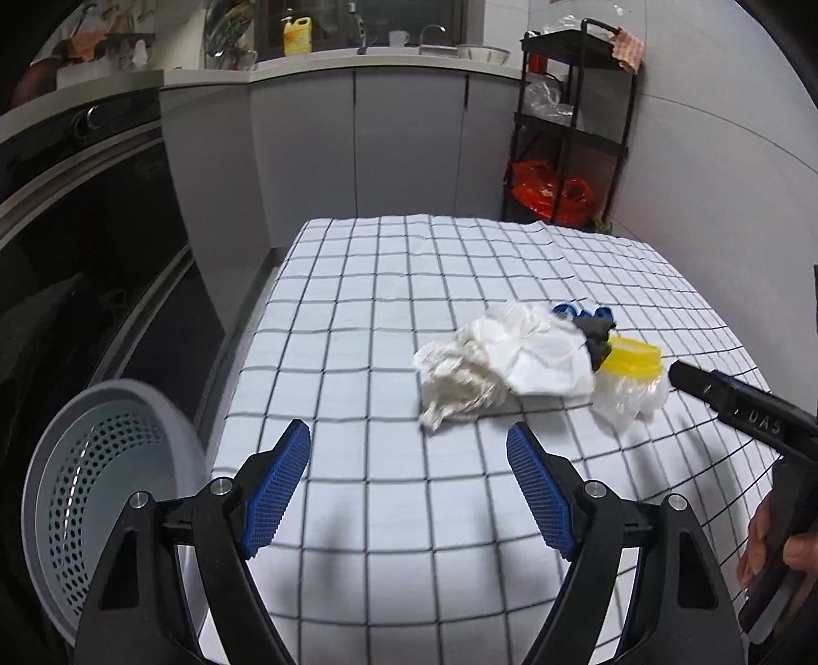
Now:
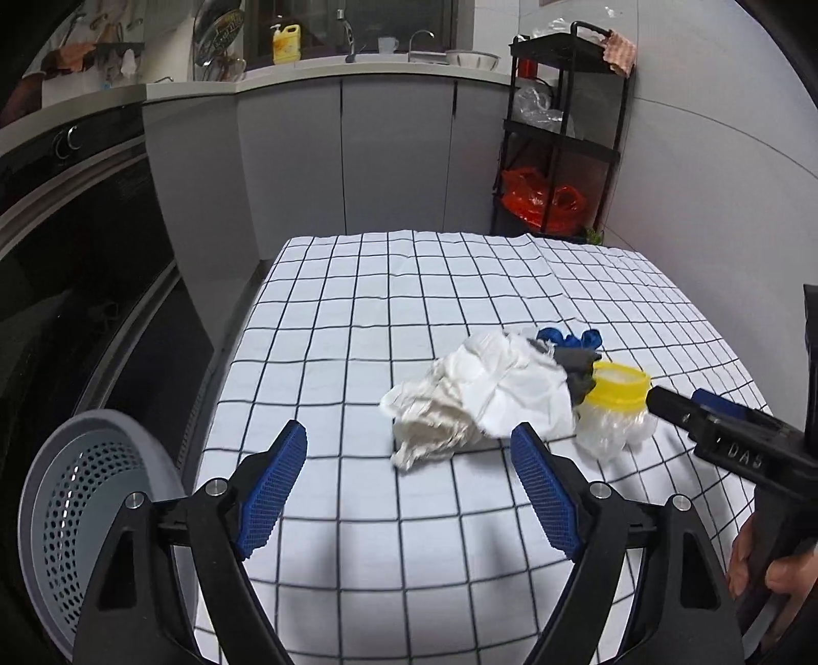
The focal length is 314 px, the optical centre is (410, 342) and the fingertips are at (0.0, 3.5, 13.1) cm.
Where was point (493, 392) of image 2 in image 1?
[517, 354]
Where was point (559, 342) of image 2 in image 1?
[574, 315]
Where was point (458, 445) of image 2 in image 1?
[484, 406]
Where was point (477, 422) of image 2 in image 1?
[505, 379]
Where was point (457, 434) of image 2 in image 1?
[483, 394]
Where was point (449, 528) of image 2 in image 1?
[476, 488]
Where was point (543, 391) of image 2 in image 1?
[564, 352]
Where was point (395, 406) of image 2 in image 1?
[428, 361]
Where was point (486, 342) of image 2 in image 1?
[509, 310]
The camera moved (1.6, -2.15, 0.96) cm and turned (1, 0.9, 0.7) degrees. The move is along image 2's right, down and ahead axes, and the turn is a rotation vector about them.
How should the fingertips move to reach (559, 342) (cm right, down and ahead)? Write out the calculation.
In image 1: (574, 315)
Lens distortion: too large to triangulate
Depth by eye ≈ 26.4 cm
Right of the camera ≈ 13.6 cm
Down from the camera ≈ 0.0 cm
From the fingertips = (right, down, depth) − fingertips = (13.6, 0.0, 26.4) − (0.0, 3.5, 13.1) = (13.6, -3.5, 13.3) cm
Between the fingers? no
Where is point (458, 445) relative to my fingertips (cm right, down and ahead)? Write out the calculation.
In image 1: (484, 406)
Lens distortion: too large to triangulate
Depth by eye ≈ 20.5 cm
Right of the camera ≈ 3.3 cm
Down from the camera ≈ 7.1 cm
From the fingertips = (right, down, depth) − fingertips = (3.3, 7.1, 20.5) − (0.0, 3.5, 13.1) = (3.3, 3.6, 7.4) cm
Between the fingers? no
